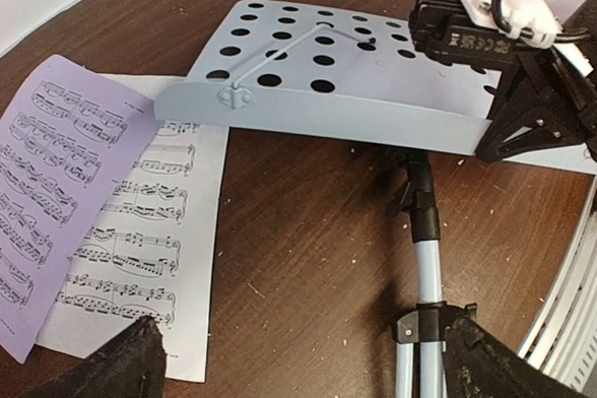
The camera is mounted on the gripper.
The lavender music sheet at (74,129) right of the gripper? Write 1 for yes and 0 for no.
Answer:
0
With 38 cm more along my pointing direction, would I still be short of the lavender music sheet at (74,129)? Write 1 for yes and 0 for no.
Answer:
0
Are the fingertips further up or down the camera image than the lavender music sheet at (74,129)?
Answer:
down
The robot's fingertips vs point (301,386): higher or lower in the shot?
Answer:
higher
